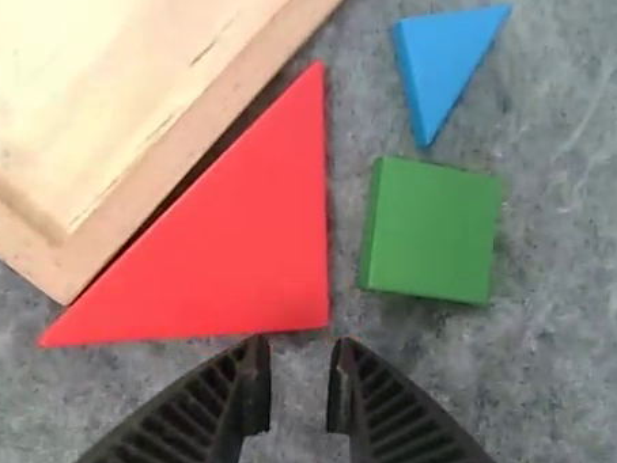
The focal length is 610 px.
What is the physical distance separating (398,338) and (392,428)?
6.5 cm

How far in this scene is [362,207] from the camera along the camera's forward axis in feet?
0.555

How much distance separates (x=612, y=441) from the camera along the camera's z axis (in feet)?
0.608

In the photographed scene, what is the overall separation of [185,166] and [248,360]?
5.5 cm

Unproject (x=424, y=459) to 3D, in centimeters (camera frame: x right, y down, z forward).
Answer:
(1.8, 3.6, 9.4)

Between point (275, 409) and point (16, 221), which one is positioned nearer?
point (16, 221)

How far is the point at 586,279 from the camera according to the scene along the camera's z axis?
186mm

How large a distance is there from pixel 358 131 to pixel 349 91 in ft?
0.036

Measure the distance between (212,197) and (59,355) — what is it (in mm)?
52

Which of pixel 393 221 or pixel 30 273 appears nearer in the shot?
pixel 30 273

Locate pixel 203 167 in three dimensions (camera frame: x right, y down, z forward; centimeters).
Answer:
(-2.6, -1.6, 15.4)

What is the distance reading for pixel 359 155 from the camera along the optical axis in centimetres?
17.0

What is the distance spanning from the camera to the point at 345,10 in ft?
0.559

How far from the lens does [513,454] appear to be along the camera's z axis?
0.176 m

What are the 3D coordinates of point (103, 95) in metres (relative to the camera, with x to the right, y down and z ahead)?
(-0.049, -0.032, 0.150)

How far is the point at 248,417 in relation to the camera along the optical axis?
0.380 ft

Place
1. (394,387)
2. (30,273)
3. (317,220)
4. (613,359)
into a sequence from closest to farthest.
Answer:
1. (394,387)
2. (30,273)
3. (317,220)
4. (613,359)

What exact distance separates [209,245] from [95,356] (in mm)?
38

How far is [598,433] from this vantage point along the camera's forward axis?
184 mm

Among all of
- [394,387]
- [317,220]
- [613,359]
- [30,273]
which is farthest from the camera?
[613,359]

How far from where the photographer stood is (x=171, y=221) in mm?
145

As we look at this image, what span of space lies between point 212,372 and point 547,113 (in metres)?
0.130
